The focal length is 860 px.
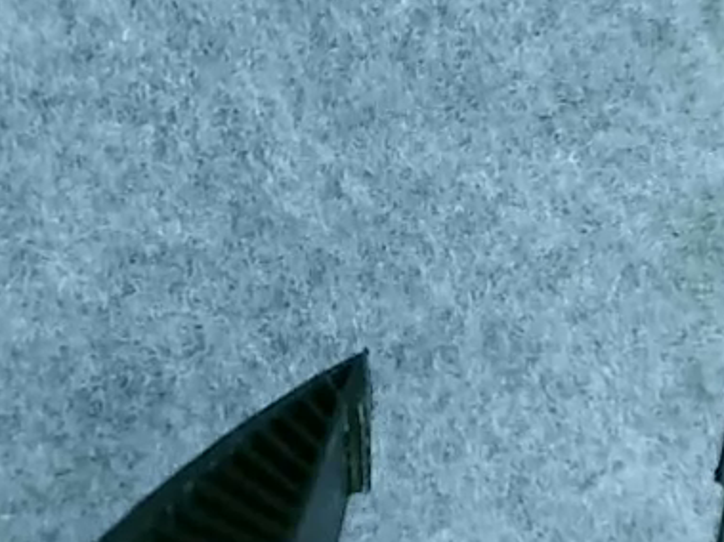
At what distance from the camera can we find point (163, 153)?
0.155 m

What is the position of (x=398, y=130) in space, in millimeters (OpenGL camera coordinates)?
(7, 25, -156)

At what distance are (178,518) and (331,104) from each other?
0.083 m

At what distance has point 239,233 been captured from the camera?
0.156 metres

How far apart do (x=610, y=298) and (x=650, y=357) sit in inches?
0.53

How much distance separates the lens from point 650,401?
158 millimetres

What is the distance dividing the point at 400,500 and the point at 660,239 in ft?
0.223

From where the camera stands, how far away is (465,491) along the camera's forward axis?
0.517 feet

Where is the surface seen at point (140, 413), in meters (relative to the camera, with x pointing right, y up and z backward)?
(-0.039, -0.025, -0.156)

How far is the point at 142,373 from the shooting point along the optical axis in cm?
15.6

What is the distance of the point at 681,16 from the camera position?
156 mm

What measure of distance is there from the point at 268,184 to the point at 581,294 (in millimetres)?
61

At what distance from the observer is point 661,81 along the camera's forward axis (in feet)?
0.512

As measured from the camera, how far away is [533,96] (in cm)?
15.6

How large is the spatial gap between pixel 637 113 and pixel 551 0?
0.085ft

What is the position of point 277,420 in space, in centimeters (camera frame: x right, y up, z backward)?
(-1.1, -2.0, -11.5)

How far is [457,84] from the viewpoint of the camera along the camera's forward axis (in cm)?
15.5
